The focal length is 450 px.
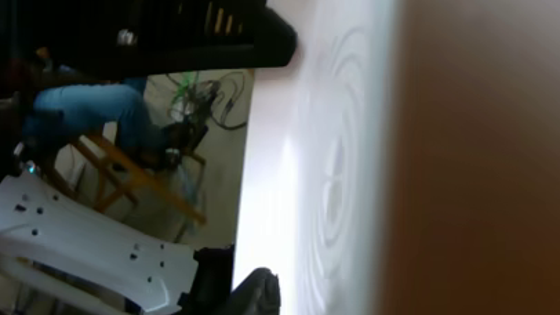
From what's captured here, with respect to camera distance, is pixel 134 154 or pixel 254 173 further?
pixel 134 154

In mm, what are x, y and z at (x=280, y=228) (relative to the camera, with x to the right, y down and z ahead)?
(1, 29, 187)

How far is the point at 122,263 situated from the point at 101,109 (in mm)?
1431

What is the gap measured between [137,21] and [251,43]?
1.71 inches

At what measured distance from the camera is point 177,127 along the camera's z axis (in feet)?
7.414

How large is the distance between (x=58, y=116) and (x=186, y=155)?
2.589ft

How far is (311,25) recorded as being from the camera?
18.0 cm

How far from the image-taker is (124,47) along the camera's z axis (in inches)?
7.08

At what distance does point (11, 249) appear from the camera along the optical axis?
0.424 m

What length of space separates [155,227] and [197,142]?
48.1cm

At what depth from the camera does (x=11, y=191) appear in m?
0.413

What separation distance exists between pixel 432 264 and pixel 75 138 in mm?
1945

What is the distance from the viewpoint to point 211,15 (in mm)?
177

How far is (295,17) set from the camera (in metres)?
0.183

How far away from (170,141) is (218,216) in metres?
0.437

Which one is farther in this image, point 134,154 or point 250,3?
point 134,154

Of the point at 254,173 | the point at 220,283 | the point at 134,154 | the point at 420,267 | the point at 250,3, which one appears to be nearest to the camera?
the point at 420,267

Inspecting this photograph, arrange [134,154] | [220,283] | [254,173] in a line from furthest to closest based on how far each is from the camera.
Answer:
[134,154] > [220,283] > [254,173]

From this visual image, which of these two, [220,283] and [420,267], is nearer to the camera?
[420,267]

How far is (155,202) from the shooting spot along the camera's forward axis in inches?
94.00

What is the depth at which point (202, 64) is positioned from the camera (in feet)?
0.609

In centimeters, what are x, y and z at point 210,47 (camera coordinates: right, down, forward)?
(-2.7, -4.4, 18.3)

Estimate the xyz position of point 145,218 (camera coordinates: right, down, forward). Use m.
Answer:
(-0.657, 0.301, 2.354)
